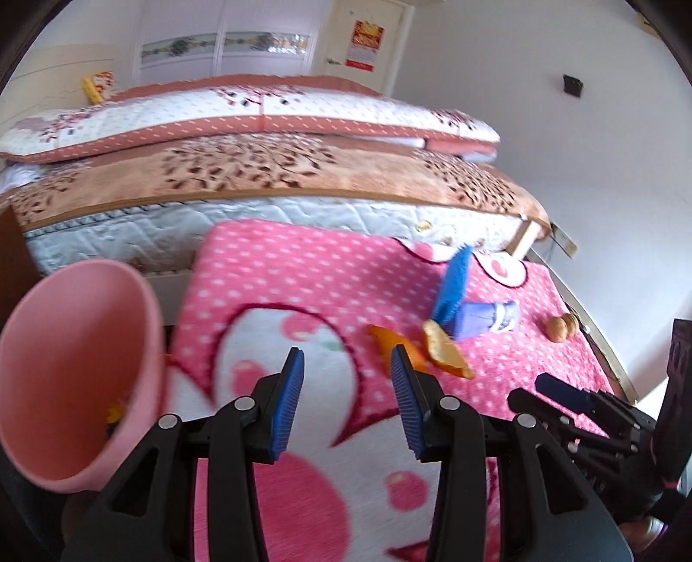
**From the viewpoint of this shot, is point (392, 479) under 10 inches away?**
Yes

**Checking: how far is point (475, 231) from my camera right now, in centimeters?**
72.4

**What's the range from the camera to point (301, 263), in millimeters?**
272

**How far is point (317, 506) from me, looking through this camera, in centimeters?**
12.2

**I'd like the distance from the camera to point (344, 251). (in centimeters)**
30.0

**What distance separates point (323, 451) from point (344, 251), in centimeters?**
21.0

